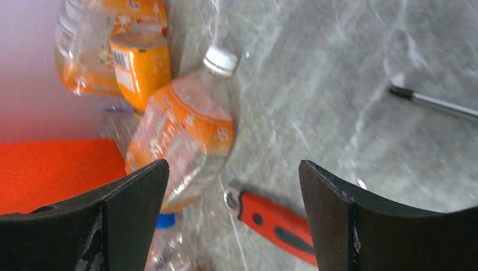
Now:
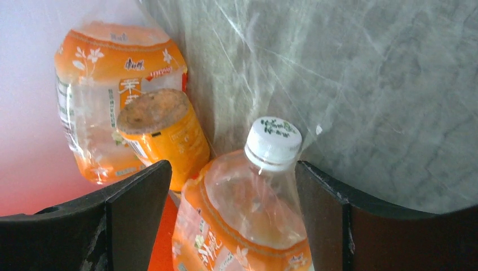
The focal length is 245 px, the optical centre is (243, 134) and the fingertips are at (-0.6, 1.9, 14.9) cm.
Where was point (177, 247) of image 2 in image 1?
[131, 153]
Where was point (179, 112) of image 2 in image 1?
[159, 43]
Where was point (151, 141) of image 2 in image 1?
[137, 55]
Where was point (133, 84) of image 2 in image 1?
[126, 21]
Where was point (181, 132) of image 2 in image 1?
[158, 57]
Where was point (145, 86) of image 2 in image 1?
[134, 26]
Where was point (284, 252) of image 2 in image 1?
[216, 121]
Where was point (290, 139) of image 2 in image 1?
[231, 56]
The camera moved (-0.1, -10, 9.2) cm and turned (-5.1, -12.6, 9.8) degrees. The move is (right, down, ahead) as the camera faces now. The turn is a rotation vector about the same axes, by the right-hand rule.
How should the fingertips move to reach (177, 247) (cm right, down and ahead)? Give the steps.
In image 1: (131, 153)
Lens distortion: small
With the camera's turn undone = (131, 153) rotated by (5.1, 12.6, -9.8) degrees = (194, 144)
Disparity in y = 144 − 247 = -103 px
Pixels from centre = 144 − 134 = 10 px
Depth = (focal length × move down − pixels from centre × move ahead) ÷ disparity = (245 × (-10) − 10 × 9.2) ÷ (-103) = (-2450 − 92) ÷ (-103) = -2542 ÷ (-103) = 24.7 cm
Right of the camera = (x − centre x) × depth ÷ focal length = (177 − 243) × 24.7 ÷ 245 = -6.7 cm
Down from the camera = (y − centre y) × depth ÷ focal length = (247 − 134) × 24.7 ÷ 245 = 11.4 cm
From the fingertips = (right, down, depth) − fingertips = (-6.7, 11.4, 24.7) − (-0.6, 1.9, 14.9) = (-6.1, 9.5, 9.8) cm
Between the fingers? no
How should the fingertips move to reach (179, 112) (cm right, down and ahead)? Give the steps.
In image 1: (159, 43)
Lens distortion: small
With the camera's turn undone = (159, 43) rotated by (5.1, 12.6, -9.8) degrees = (198, 34)
Disparity in y = 34 − 112 = -78 px
Pixels from centre = 34 − 134 = -100 px
Depth = (focal length × move down − pixels from centre × move ahead) ÷ disparity = (245 × (-10) − (-100) × 9.2) ÷ (-78) = (-2450 − (-920)) ÷ (-78) = -1530 ÷ (-78) = 19.6 cm
Right of the camera = (x − centre x) × depth ÷ focal length = (179 − 243) × 19.6 ÷ 245 = -5.1 cm
Down from the camera = (y − centre y) × depth ÷ focal length = (112 − 134) × 19.6 ÷ 245 = -1.8 cm
From the fingertips = (right, down, depth) − fingertips = (-5.1, -1.8, 19.6) − (-0.6, 1.9, 14.9) = (-4.5, -3.7, 4.7) cm
Between the fingers? no
